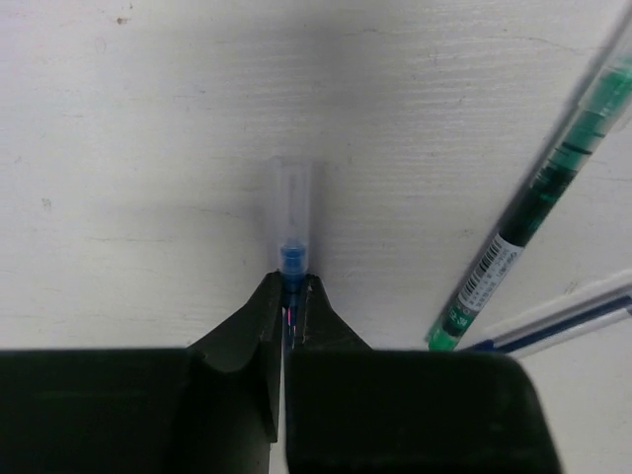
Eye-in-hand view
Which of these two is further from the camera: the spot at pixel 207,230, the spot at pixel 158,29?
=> The spot at pixel 207,230 is the farther one.
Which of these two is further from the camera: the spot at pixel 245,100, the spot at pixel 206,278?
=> The spot at pixel 206,278 is the farther one.
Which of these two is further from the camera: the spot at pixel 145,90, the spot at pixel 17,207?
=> The spot at pixel 17,207 is the farther one.
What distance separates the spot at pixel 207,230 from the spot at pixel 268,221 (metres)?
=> They're about 0.024 m apart.
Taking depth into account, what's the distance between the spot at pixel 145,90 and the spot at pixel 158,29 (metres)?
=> Straight line: 0.018 m.
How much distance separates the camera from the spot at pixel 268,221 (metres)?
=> The camera is 0.139 m from the spot at pixel 268,221.
